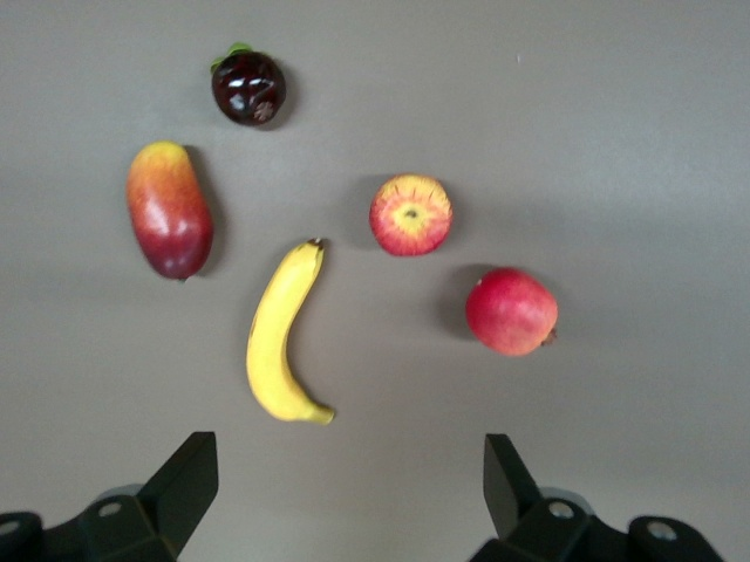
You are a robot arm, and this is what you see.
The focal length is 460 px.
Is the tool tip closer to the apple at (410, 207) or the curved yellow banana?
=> the apple
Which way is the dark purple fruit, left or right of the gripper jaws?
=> left
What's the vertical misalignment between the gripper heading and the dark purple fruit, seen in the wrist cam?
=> up: 20.5 centimeters
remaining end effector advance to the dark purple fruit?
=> 21.5 centimeters
